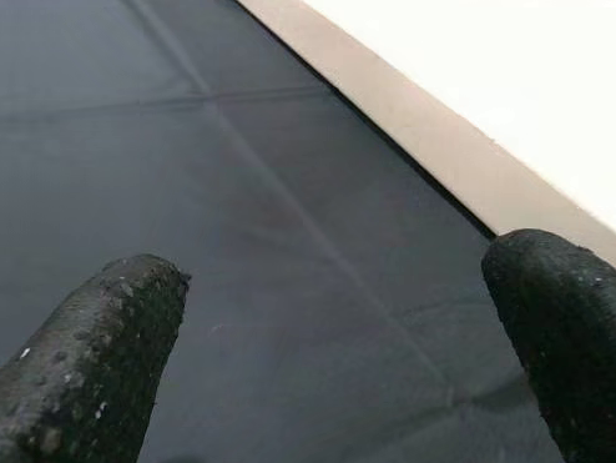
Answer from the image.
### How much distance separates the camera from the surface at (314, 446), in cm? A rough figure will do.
Close to 14 centimetres.

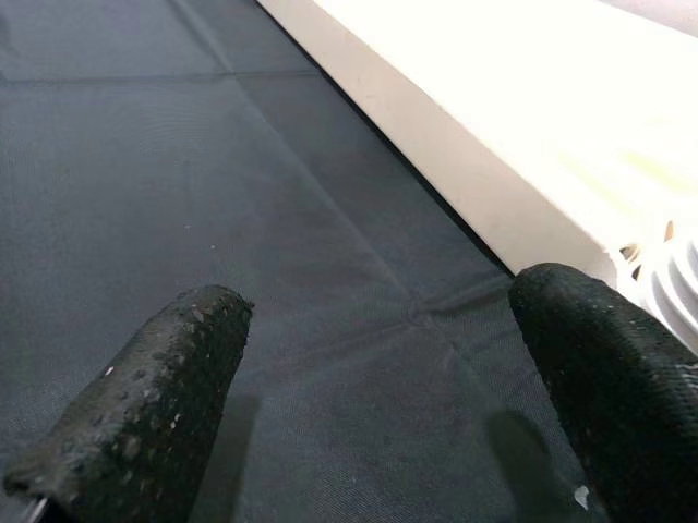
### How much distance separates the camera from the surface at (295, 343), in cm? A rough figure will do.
Close to 15 centimetres.

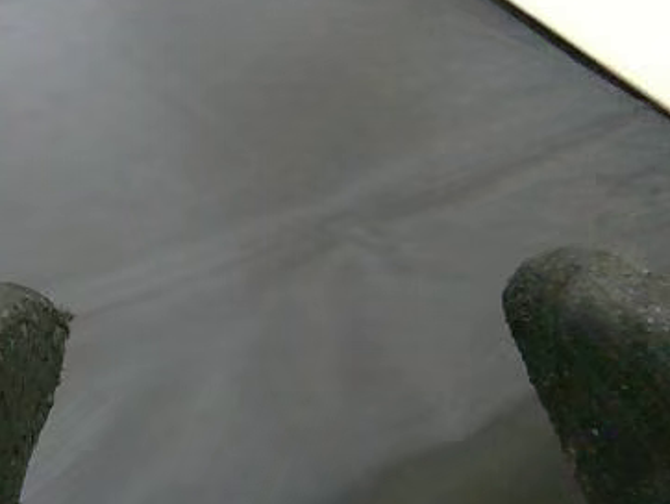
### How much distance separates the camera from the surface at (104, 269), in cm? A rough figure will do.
Close to 22 centimetres.

